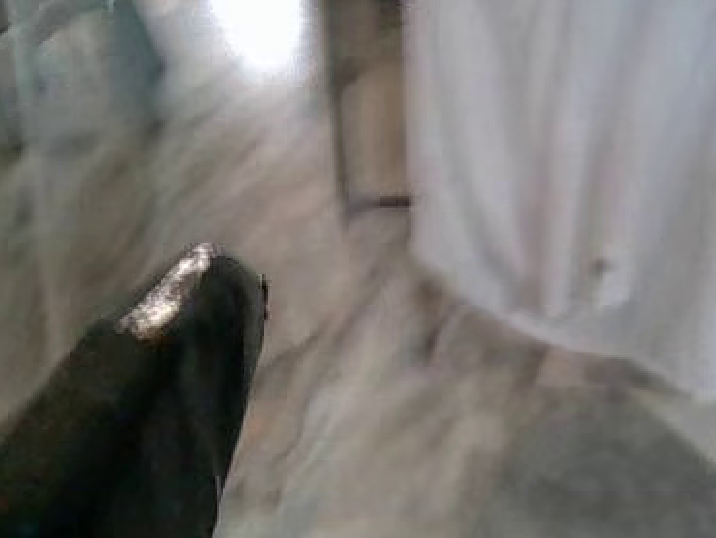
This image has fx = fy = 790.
The depth of the point at (290, 340) is 111.3 centimeters.
The point at (453, 500) sits 89.2 centimeters from the camera.
The point at (586, 325) and the point at (94, 455) sit about 78.0 centimeters from each other.
Comparing the point at (524, 103) with the point at (342, 496), the nearer to the camera is the point at (524, 103).
From the viewpoint of this photo, the point at (586, 325) is 79.8 centimeters away.
Measured from the camera, the farther of the point at (94, 455) and the point at (387, 321) is the point at (387, 321).
distance from the point at (524, 103) to the point at (342, 496) is roughly 49.8 centimeters
